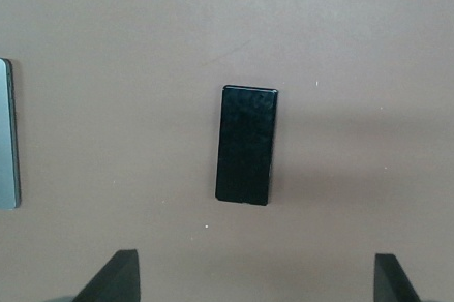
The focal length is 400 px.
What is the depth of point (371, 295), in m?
0.565
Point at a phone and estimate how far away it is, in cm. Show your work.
Location: (246, 144)
Opposite edges: (241, 201), (250, 87)
Apparent size = √((250 - 241)² + (201 - 87)²) = 114 px
Physical size ≈ 15.5 cm
Distance = focal length × physical size / apparent size = 400 × 15.5 / 114 = 54.4 cm
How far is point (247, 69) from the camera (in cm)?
52.4
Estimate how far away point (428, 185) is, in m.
0.536
